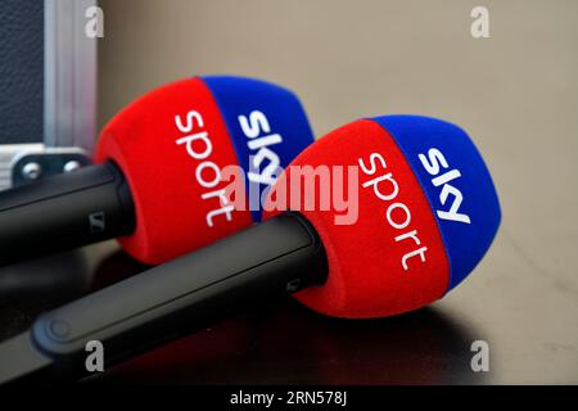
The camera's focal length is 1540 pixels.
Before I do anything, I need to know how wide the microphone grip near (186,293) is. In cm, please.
My estimate is 3.5 cm.
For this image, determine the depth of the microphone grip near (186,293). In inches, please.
I'd estimate 29.9 in.
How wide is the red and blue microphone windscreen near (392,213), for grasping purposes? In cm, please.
Around 10.2 cm, I'd say.
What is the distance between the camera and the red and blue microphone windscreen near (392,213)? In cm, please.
About 79.1 cm.
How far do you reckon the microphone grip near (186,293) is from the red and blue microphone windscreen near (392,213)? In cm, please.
Best guess: 11.5 cm.
